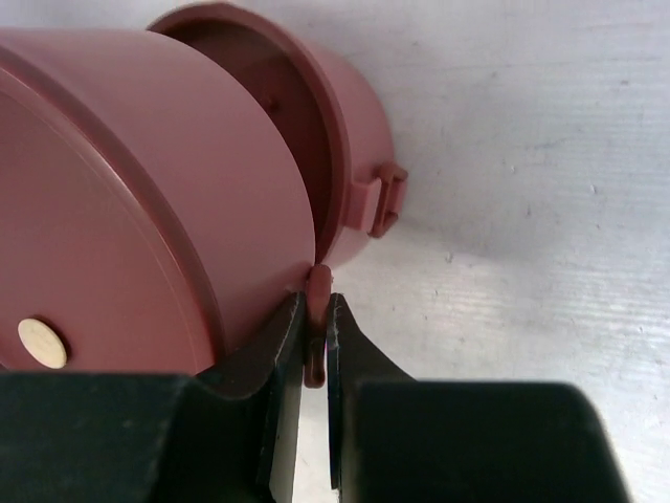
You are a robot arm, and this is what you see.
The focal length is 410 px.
From where this photo was taken, how far away is the spot at pixel [172, 110]?
1: 3.5 cm 2: 20.7 cm 3: 11.4 cm 4: 6.3 cm
-> 3
From where this photo was taken, how far away is the spot at pixel [617, 111]?
1: 12.1 cm 2: 18.4 cm 3: 28.0 cm
-> 2
From where this photo was taken, how far away is the spot at pixel [398, 219]?
1: 23.9 cm 2: 51.7 cm
-> 1
From where this photo was taken, how far away is the spot at pixel [87, 193]?
1: 12.0 cm 2: 19.6 cm 3: 31.9 cm 4: 7.4 cm
-> 1
From where this photo was taken, how far away is the spot at pixel [172, 203]?
1: 4.8 cm 2: 10.5 cm
-> 2
From where this photo was taken, how far away is the spot at pixel [543, 61]?
1: 32.2 cm 2: 19.1 cm
-> 2
Is the spot at pixel [326, 116] less than 40 cm away from where the picture was taken?
1: Yes 2: No
-> 1
